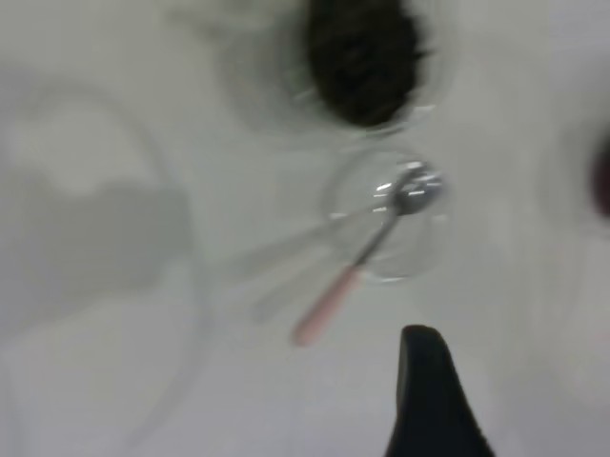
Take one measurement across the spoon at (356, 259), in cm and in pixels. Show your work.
Actual span ≈ 14.4 cm
Edge pixels: (294, 335), (431, 169)
Span in pixels = sqrt((431 - 294)^2 + (335 - 169)^2) = 215 px
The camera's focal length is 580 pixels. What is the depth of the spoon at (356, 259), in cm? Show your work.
Depth = focal length * actual span / span in pixels = 580 * 14.4 / 215 = 38.8 cm
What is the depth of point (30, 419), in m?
0.31
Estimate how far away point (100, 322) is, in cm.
31.8
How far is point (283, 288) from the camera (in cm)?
36.1
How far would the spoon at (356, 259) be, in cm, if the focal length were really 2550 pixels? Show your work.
Depth = focal length * actual span / span in pixels = 2550 * 14.4 / 215 = 170.8 cm
